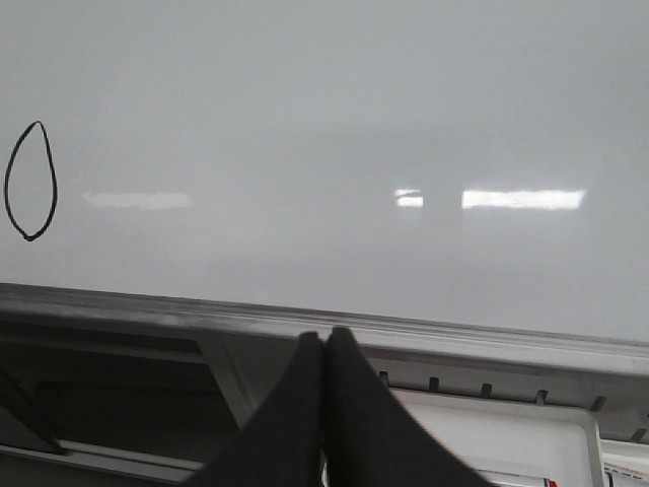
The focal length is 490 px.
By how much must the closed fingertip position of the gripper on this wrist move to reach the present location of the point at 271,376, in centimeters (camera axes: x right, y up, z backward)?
(-5.1, -9.4, -31.6)

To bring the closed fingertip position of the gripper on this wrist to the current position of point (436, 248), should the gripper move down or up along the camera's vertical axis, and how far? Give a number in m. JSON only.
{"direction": "up", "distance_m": 0.023}

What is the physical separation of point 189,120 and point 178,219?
0.061 m

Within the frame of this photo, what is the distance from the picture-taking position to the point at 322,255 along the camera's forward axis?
0.292 meters

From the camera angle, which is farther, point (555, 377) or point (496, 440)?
point (496, 440)

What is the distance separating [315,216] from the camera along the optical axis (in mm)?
290

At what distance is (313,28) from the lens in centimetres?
27.6

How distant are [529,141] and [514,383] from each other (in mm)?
201

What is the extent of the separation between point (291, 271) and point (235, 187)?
0.061 m

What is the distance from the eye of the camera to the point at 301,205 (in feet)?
0.955

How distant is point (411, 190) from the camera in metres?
0.275

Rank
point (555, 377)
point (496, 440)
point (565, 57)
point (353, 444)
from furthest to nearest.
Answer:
point (496, 440) > point (555, 377) > point (565, 57) > point (353, 444)

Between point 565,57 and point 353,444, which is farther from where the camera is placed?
point 565,57

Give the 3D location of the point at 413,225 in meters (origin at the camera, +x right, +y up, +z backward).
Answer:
(0.047, 0.004, -0.278)

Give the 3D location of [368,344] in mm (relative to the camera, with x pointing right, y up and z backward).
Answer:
(23, -65, -291)

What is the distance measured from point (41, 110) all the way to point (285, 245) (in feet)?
0.604

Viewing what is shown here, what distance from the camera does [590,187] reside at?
0.835 ft

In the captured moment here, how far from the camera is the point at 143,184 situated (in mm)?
313

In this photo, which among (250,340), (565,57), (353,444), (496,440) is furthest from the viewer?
(496,440)

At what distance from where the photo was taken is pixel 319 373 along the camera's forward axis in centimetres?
9.2

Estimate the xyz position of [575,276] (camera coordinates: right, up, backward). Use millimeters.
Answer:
(129, -23, -262)

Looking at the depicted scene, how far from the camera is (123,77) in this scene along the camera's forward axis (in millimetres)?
307

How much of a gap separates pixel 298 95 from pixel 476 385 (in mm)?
258

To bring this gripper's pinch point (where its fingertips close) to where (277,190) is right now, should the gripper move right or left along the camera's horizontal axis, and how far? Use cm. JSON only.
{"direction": "left", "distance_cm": 3.1}

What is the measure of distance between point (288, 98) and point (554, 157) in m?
0.147

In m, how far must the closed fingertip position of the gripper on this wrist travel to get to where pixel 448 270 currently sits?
0.173

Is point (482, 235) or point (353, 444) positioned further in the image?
point (482, 235)
